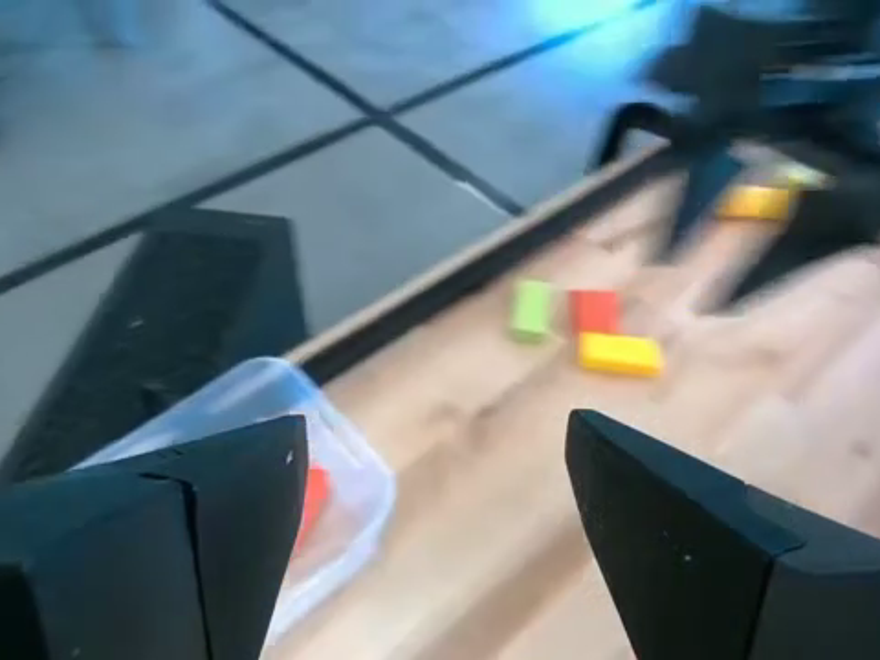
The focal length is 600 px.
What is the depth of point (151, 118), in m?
2.324
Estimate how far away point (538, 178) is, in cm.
207.6
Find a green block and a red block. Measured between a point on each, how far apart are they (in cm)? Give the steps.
Green block: at (534, 292), depth ≈ 52.7 cm
Red block: at (594, 312), depth ≈ 51.2 cm
Offset in the image plane ≈ 5.2 cm
Depth offset = 52.7 − 51.2 = 1.5 cm
Straight-line distance = √(offset in the image plane² + depth offset²) = √(5.2² + 1.5²) = 5.4 cm
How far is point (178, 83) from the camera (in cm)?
249.5
